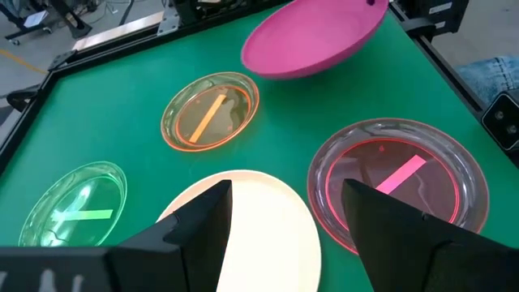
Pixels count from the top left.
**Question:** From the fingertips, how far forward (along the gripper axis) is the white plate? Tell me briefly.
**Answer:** I'd say 0.139 meters.

